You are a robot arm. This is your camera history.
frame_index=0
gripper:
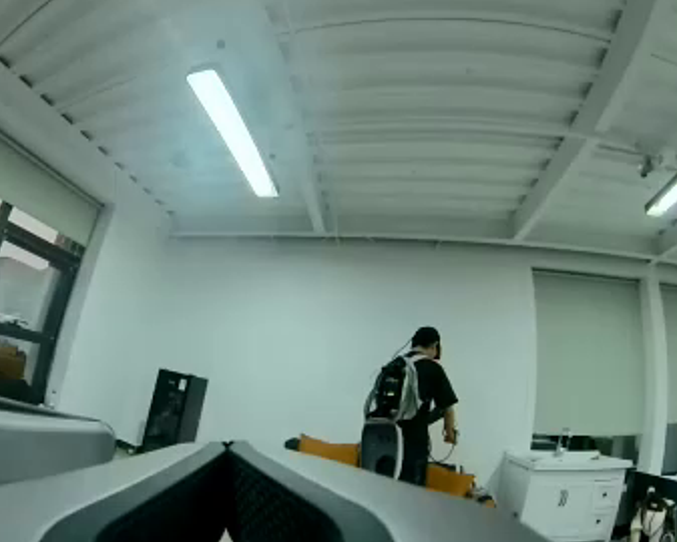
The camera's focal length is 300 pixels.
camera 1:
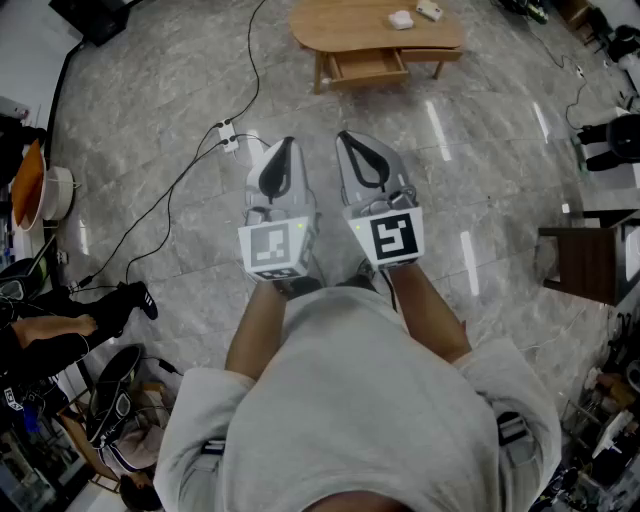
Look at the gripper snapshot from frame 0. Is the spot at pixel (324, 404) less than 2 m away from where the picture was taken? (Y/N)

N.

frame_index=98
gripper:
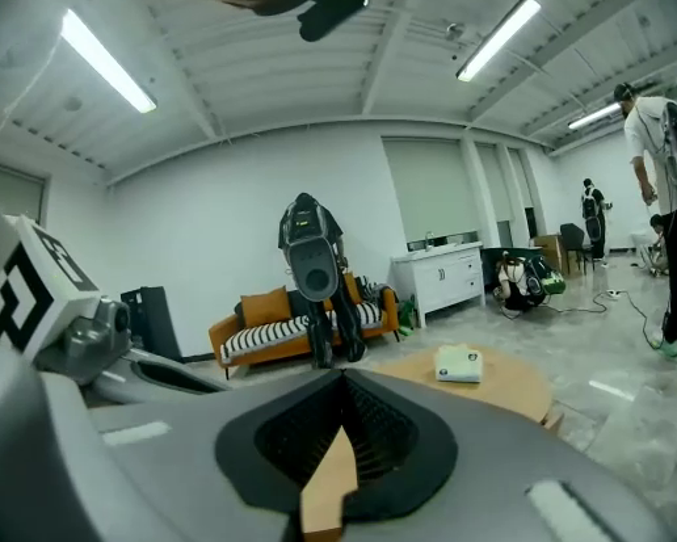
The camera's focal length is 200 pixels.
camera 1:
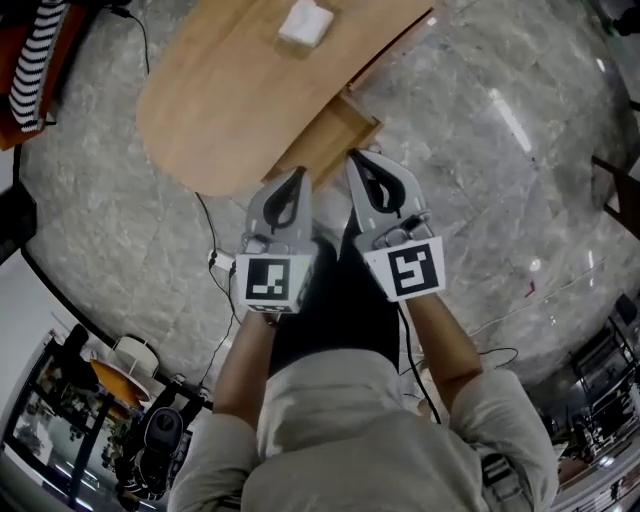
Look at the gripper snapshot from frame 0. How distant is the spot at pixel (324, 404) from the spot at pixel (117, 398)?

2.15 m.

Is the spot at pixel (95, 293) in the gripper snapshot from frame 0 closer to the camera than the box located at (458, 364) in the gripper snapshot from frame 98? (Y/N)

N.

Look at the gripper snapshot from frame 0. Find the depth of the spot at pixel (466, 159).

2.24 m.

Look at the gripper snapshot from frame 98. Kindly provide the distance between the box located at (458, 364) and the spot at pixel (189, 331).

2.70 m.

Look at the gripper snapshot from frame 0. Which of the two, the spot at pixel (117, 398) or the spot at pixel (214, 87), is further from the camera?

The spot at pixel (117, 398).

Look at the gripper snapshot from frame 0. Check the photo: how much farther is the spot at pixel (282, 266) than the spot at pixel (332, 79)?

1.47 m.

